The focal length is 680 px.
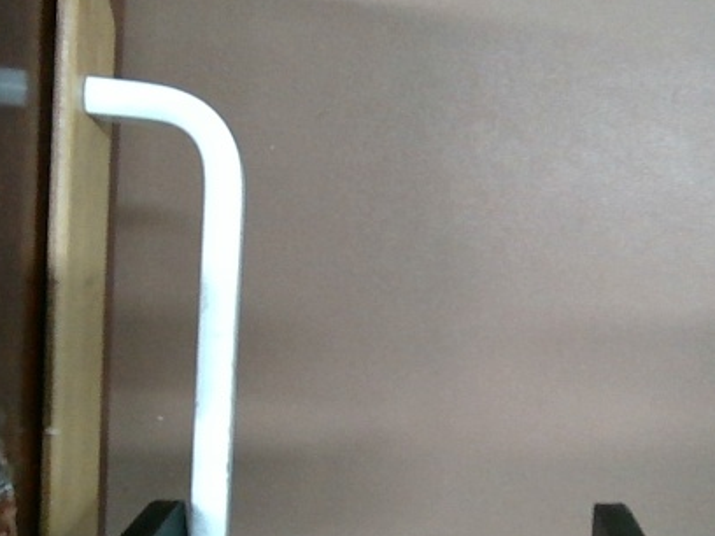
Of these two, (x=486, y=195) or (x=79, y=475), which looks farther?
(x=486, y=195)

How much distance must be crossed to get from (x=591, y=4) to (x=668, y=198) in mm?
92

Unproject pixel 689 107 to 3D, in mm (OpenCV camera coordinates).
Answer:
(148, -72, 289)

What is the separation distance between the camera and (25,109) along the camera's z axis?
0.131 metres

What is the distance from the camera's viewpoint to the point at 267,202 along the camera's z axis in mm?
291

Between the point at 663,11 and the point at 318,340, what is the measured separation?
0.686ft

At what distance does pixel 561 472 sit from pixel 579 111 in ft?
0.529

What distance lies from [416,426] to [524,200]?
0.110 m

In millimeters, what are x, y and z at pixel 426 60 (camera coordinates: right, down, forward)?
(30, -88, 288)

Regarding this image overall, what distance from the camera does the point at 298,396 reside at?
0.966 feet

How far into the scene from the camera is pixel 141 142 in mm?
290

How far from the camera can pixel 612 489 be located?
29.7 cm

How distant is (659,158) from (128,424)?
25.7cm

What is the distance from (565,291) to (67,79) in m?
0.218

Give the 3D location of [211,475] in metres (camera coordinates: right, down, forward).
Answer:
(-0.030, 0.043, 0.145)

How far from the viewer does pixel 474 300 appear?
0.293m

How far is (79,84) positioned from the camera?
143 mm

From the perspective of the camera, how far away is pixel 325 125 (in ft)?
0.949

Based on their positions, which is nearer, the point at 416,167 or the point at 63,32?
the point at 63,32

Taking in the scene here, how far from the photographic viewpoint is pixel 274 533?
0.297m
